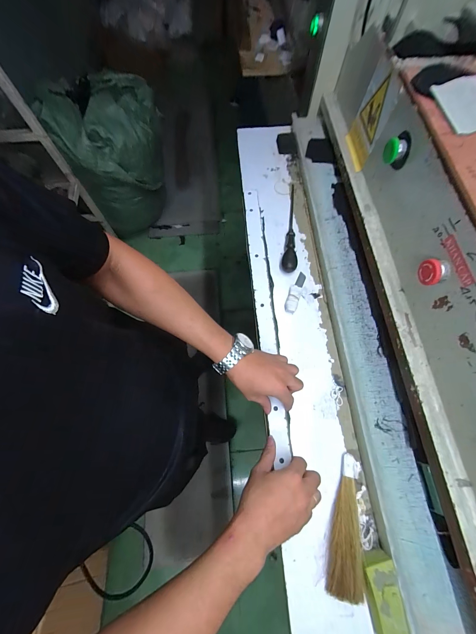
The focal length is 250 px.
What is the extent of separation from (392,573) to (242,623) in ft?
4.205

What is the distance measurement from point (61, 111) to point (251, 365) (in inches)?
55.28

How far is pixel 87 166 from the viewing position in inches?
45.94

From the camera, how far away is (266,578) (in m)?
1.207

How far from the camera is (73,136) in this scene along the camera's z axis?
3.522ft

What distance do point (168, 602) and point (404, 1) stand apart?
111.4 cm

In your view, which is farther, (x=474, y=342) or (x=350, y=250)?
(x=350, y=250)

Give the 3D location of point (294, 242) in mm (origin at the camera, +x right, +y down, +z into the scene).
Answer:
(136, -179, 601)

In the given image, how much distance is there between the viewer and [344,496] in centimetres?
40.7

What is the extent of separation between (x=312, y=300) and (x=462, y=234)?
0.893 ft

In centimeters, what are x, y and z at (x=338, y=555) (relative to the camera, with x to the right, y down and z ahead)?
(15.4, 36.6, 38.2)

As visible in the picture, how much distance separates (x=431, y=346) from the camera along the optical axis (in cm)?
40.5

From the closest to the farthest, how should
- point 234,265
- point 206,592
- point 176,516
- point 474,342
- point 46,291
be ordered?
point 46,291 < point 206,592 < point 474,342 < point 176,516 < point 234,265

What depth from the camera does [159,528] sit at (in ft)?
3.919

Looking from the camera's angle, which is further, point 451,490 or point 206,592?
point 451,490

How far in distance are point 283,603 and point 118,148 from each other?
7.242ft

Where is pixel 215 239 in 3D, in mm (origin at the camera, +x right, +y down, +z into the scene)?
(-176, -604, 1948)

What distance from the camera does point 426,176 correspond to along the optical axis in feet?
1.309

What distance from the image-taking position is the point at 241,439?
1.384 metres

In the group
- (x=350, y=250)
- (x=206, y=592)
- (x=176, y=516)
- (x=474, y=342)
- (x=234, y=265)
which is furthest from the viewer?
(x=234, y=265)

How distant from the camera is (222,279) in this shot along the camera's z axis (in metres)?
1.823

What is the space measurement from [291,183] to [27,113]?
108.7cm

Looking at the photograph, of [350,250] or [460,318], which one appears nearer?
[460,318]
